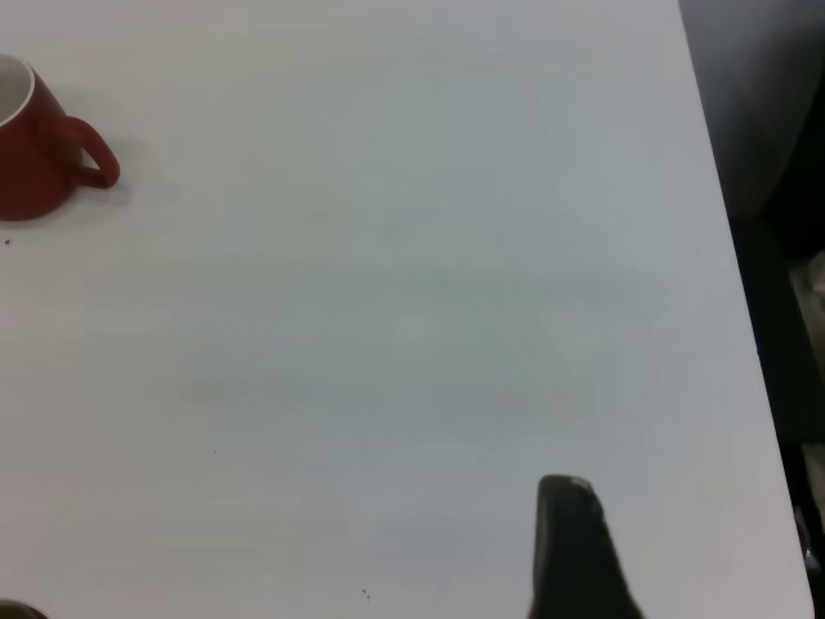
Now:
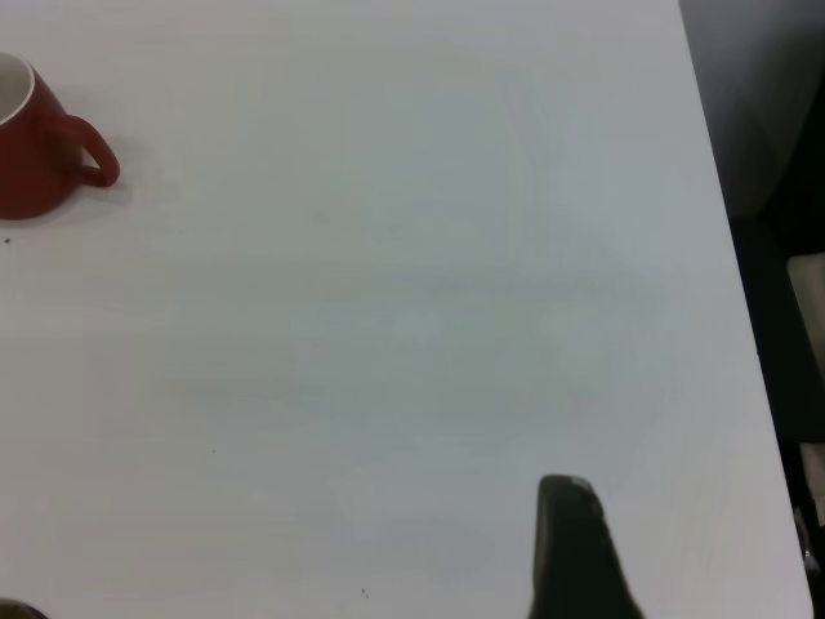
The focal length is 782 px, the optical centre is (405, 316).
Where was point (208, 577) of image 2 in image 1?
[207, 577]
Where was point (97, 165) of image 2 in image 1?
[97, 166]
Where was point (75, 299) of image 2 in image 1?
[75, 300]
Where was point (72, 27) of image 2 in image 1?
[72, 29]
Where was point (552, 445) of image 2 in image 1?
[552, 445]
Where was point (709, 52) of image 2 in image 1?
[709, 52]
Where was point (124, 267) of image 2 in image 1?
[124, 268]
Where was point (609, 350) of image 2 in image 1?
[608, 350]
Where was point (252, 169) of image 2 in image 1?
[251, 170]
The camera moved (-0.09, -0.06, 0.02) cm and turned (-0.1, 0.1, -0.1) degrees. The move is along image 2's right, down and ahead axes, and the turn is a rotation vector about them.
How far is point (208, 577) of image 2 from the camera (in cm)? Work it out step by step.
Same point in image 1: (207, 577)
Lens distortion: small
Without the rotation = (207, 577) rotated by (0.1, -0.1, 0.1) degrees = (205, 575)
Shift in x = 205 - 208 = -3 px, too small to triangulate
Depth ~ 45.3 cm
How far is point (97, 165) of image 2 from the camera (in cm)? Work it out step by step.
Same point in image 1: (97, 166)
Lens distortion: small
Without the rotation = (97, 166) rotated by (0.1, -0.1, 0.1) degrees = (96, 164)
Shift in x = 96 - 97 = -1 px, too small to triangulate
Depth ~ 57.6 cm
